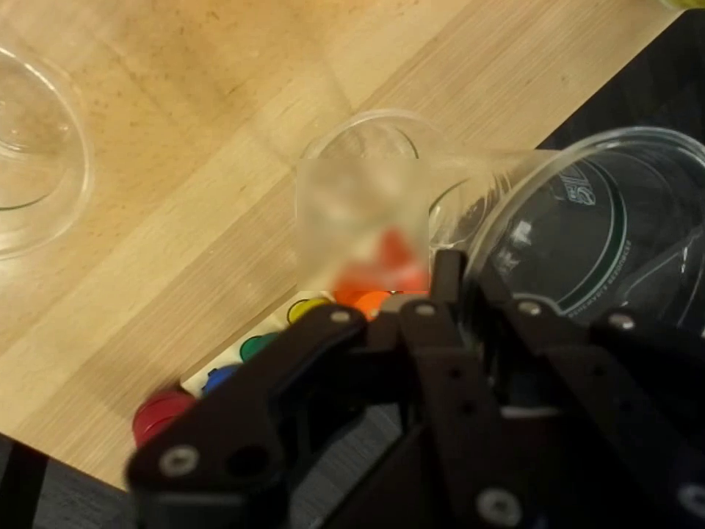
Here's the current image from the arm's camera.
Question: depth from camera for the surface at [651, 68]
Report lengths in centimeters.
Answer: about 147.3 centimeters

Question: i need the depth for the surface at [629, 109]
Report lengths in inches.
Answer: about 59.2 inches

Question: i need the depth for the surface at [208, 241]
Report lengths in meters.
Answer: about 0.377 meters

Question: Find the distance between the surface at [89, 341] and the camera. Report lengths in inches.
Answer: about 15.1 inches

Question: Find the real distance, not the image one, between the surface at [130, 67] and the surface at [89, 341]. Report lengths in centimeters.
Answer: about 18.7 centimeters

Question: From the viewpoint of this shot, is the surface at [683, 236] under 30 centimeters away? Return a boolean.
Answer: true

